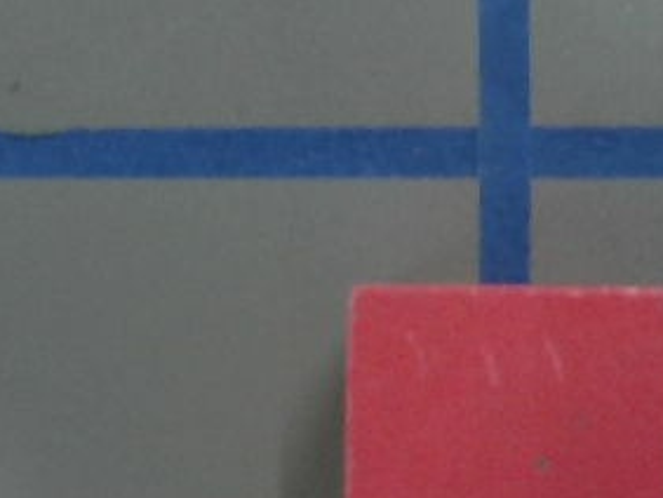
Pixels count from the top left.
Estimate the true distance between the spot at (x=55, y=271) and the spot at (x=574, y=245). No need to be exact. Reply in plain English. Close to 0.10 m.
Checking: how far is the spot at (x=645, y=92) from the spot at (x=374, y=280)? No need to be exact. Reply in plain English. roughly 0.06 m
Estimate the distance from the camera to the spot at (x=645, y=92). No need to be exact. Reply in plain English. Roughly 0.21 m from the viewpoint.
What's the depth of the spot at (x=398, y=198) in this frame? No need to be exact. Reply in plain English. Depth: 0.21 m.
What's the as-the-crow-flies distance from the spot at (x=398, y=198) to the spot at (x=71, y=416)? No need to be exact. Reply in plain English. Close to 0.08 m.
